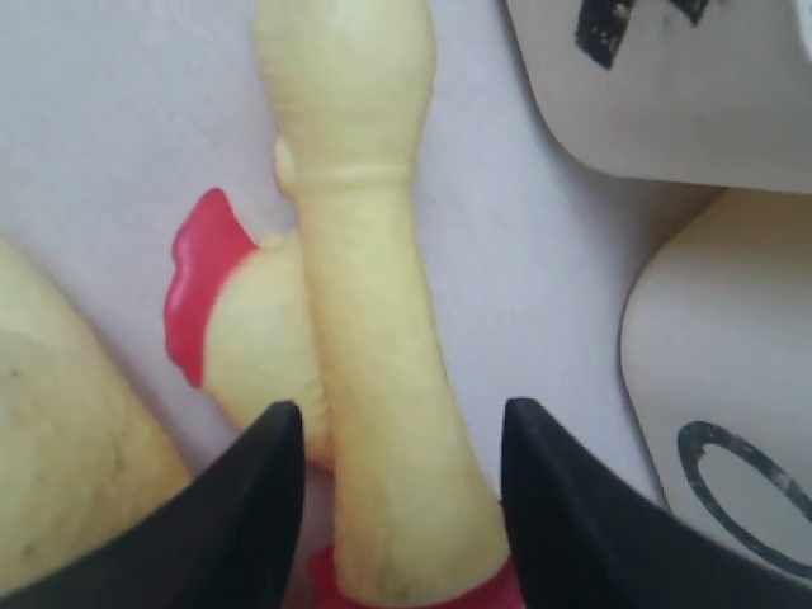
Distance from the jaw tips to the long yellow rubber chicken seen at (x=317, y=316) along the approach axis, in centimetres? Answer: roughly 2.3cm
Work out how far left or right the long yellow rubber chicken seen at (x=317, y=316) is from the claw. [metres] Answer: 0.018m left
